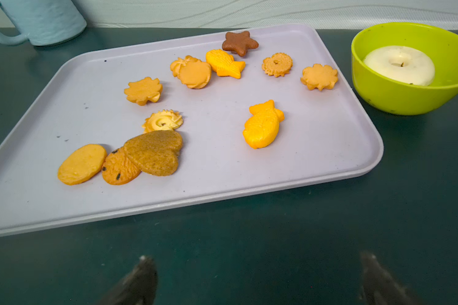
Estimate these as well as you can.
Check the distance from my fingertips to the brown cookie located at (238, 43). Answer in mm. Just the number. -> 297
how far forward along the gripper's axis is the round cookie located at (120, 171) relative to the finger tips
Answer in mm. Just the number. -> 106
Left or right of the claw is the round cookie located at (120, 171)? -> left
